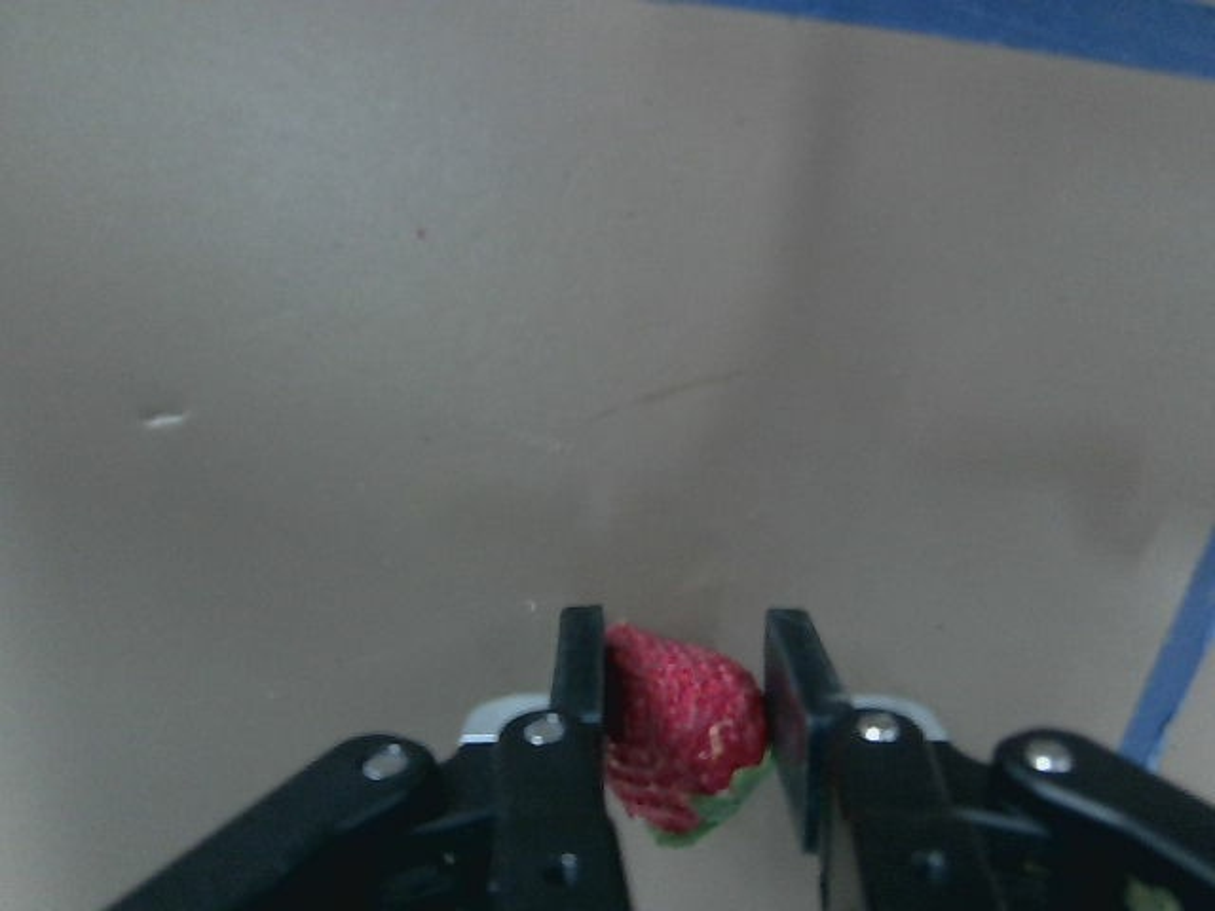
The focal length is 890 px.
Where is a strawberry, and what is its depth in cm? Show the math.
Location: (686, 710)
Opposite edges: (686, 644), (686, 843)
Span in pixels = 843 - 644 = 199 px
True span ~ 3.1 cm
Depth = focal length * true span / span in pixels = 890 * 3.1 / 199 = 13.9 cm
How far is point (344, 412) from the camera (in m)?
0.14
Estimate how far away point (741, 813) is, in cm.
18.0
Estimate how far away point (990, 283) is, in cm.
14.1
